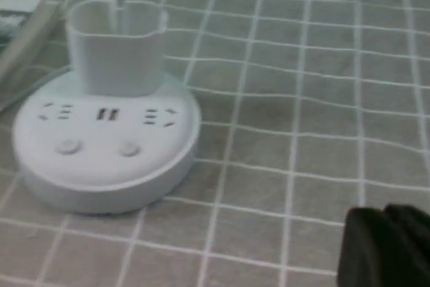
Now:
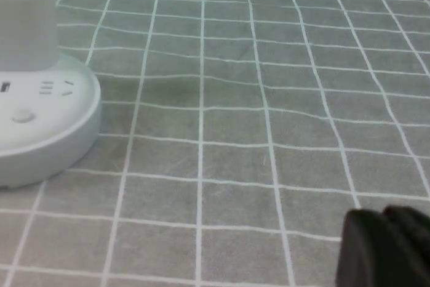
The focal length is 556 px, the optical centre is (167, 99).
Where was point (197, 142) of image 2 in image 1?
[288, 173]
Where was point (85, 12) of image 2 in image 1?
[188, 13]
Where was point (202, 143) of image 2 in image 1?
[292, 174]
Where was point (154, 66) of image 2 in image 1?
[251, 82]
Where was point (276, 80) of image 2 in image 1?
[375, 102]
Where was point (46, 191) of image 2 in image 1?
[145, 220]
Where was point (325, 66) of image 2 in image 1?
[428, 86]
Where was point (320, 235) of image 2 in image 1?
hidden
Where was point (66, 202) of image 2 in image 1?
[163, 232]
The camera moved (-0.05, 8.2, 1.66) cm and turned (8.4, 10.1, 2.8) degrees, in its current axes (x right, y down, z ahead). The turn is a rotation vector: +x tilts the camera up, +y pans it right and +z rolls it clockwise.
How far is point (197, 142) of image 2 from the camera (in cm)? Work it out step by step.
Same point in image 1: (288, 173)
Lens distortion: small
Without the rotation = (288, 173) rotated by (-8.4, -10.1, -2.8) degrees = (196, 252)
Disparity in y = 252 − 142 = 110 px
Pixels from centre = 252 − 99 = 153 px
Depth = (focal length × move down − pixels from centre × move ahead) / disparity = (556 × 8.2 − 153 × 1.66) / 110 = (4559.2 − 253.98) / 110 = 4305.22 / 110 = 39.1 cm
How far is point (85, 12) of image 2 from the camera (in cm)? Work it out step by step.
Same point in image 1: (188, 13)
Lens distortion: small
Without the rotation = (188, 13) rotated by (-8.4, -10.1, -2.8) degrees = (87, 96)
Disparity in y = 96 − 12 = 84 px
Pixels from centre = 96 − 99 = -3 px
Depth = (focal length × move down − pixels from centre × move ahead) / disparity = (556 × 8.2 − (-3) × 1.66) / 84 = (4559.2 − (-4.98)) / 84 = 4564.18 / 84 = 54.3 cm
